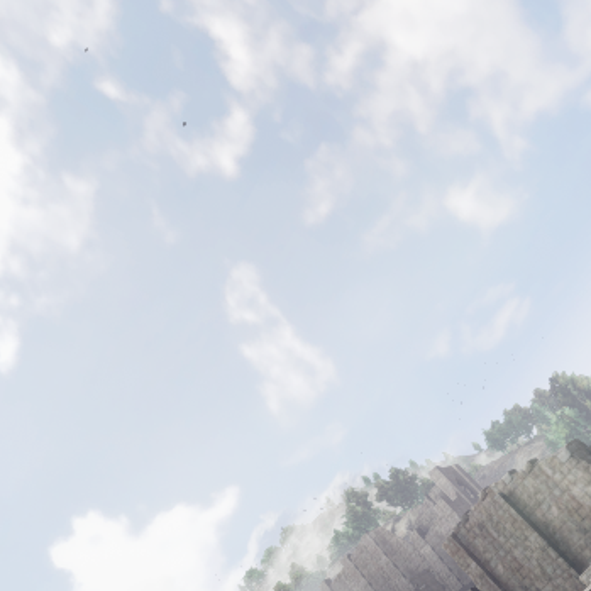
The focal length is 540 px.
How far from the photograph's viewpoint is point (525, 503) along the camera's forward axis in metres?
27.4

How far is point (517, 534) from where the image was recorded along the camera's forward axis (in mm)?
27497

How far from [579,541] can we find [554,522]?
4.69 feet

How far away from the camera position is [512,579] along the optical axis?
28467 millimetres

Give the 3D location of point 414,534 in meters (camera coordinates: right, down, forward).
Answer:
(13.19, 26.52, 56.09)

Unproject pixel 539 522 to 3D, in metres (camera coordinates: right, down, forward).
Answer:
(13.02, 12.15, 26.83)

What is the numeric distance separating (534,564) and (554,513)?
3.60 meters

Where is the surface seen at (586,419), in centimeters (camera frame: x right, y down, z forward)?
(3529, 1518, 6233)

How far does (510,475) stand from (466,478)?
38.1 m

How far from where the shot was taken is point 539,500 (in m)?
26.7

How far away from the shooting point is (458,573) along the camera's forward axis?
52527mm

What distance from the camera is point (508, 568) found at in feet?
93.7

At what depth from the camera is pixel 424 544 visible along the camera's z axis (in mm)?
55095

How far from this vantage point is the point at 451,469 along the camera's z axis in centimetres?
6317

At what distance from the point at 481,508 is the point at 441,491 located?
3818cm

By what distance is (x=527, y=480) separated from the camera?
27206 mm
